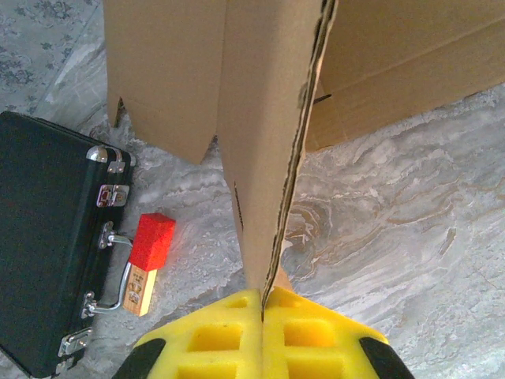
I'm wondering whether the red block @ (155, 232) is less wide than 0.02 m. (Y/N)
N.
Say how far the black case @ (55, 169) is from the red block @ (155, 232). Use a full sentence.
The black case @ (55, 169) and the red block @ (155, 232) sit about 0.142 m from each other.
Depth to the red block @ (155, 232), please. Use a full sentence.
From the lens, the red block @ (155, 232) is about 0.343 m away.
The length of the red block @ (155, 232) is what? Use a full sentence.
The maximum extent of the red block @ (155, 232) is roughly 0.067 m.
